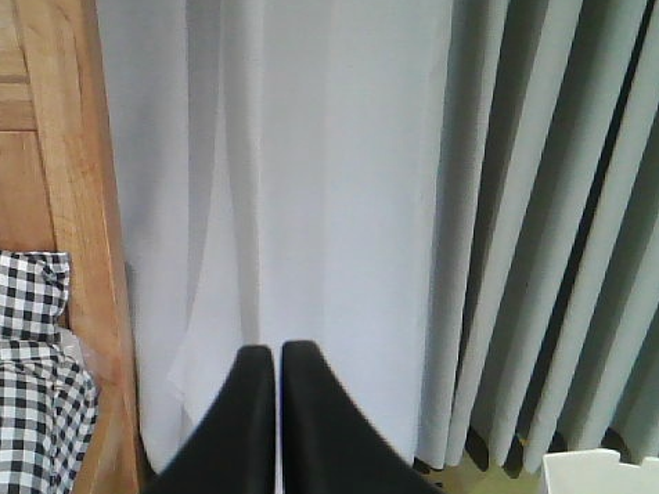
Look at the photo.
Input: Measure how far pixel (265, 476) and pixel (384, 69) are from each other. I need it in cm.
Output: about 76.5 centimetres
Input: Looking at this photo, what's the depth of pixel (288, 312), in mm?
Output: about 899 millimetres
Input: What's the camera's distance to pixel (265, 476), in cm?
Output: about 8.0 centimetres
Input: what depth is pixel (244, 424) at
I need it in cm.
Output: about 9.0 centimetres
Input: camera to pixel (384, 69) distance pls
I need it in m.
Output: about 0.805 metres
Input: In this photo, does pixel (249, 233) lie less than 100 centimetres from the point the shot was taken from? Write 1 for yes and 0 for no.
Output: 1
